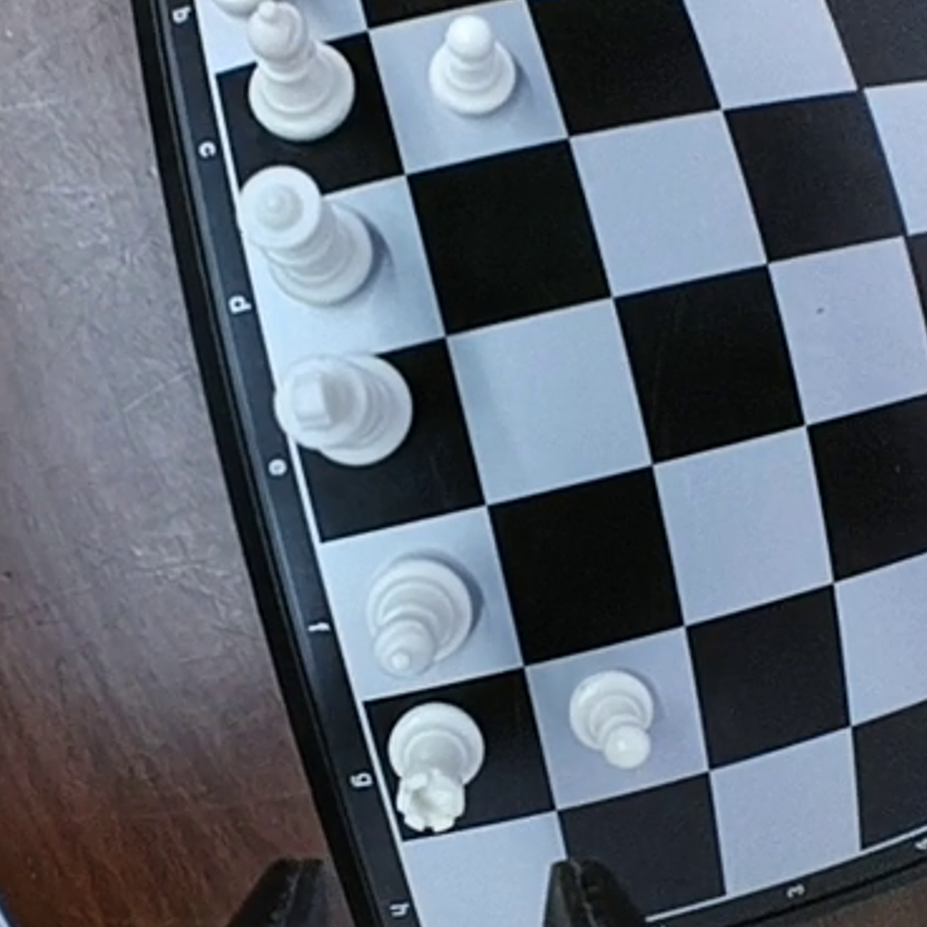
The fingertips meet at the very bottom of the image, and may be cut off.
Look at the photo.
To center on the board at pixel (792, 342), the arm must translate right.
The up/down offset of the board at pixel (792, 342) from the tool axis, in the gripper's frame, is 4.5 cm up.
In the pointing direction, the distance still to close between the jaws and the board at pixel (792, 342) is 8.4 cm.
